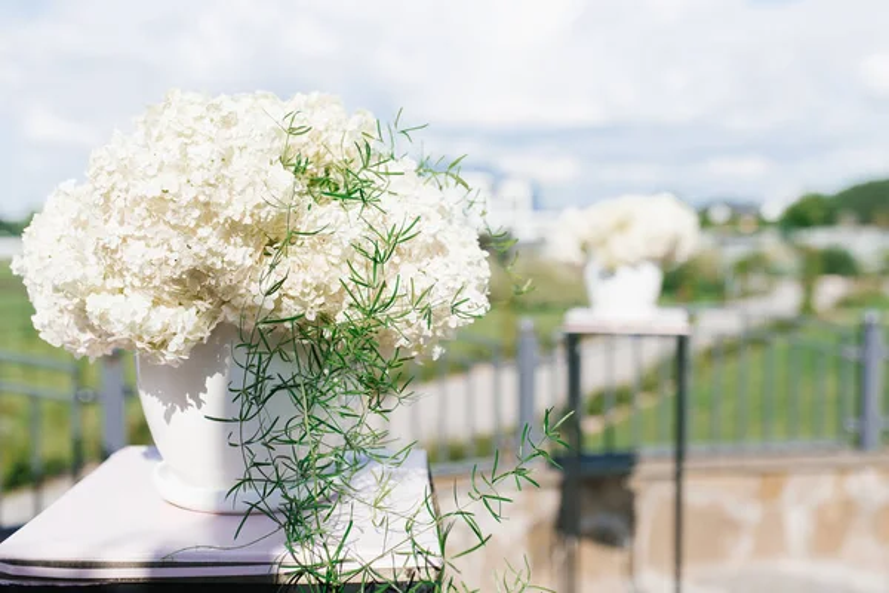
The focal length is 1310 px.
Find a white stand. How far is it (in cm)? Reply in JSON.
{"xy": [627, 322], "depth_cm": 371.1}
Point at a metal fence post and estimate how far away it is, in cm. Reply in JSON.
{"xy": [871, 383], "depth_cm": 495.9}
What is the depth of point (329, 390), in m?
1.835
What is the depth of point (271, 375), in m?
1.903
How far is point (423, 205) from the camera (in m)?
1.914
